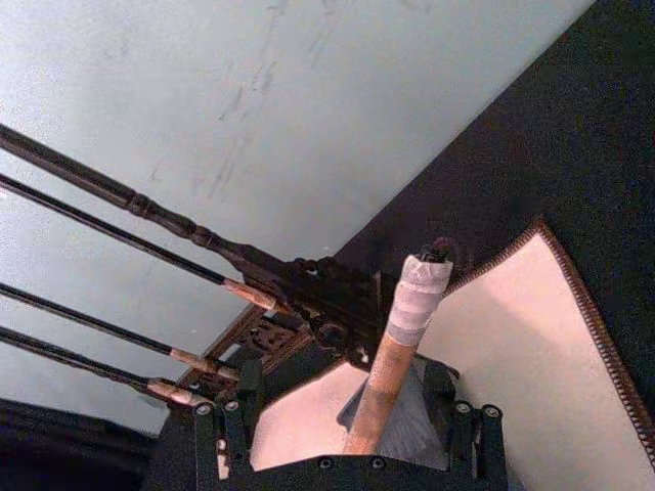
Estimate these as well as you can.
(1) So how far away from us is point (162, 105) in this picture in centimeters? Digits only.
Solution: 36.7
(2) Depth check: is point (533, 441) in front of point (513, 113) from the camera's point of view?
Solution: Yep.
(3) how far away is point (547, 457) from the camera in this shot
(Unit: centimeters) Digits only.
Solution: 17.5
